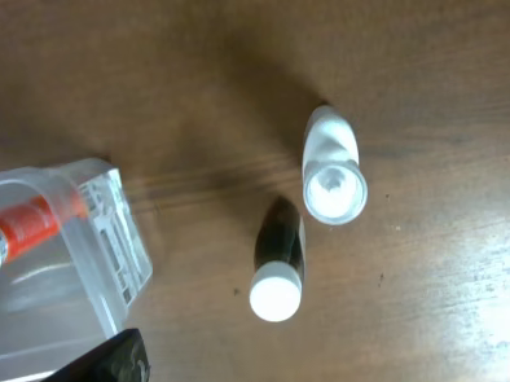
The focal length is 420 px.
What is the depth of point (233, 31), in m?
0.303
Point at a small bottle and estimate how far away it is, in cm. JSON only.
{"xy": [276, 289], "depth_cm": 24.0}
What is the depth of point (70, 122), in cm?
32.0
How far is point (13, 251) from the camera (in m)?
0.215
